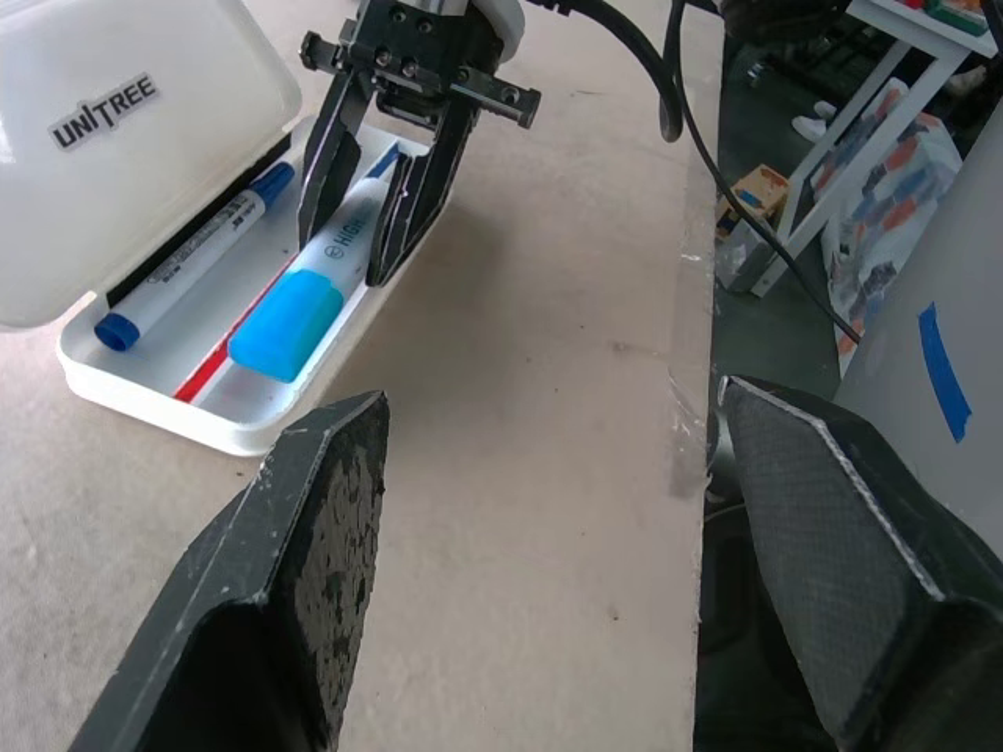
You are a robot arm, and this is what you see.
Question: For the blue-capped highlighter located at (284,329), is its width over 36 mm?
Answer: no

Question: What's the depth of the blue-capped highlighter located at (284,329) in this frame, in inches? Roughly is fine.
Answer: 8

